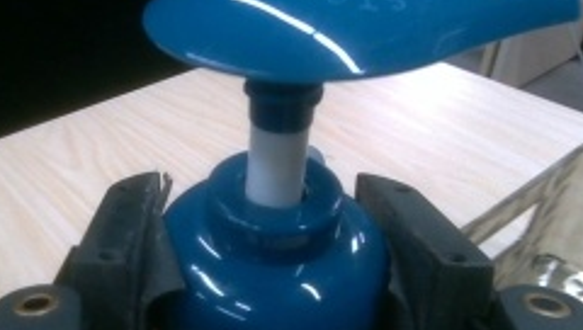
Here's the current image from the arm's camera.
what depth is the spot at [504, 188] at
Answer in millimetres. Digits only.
385

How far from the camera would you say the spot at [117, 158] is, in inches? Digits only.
15

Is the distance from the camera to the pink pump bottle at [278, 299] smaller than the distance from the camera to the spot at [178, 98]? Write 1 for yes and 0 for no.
1

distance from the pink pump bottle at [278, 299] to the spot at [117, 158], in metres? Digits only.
0.35

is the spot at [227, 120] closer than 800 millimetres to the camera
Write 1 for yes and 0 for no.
1

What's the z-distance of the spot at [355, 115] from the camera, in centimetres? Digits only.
46

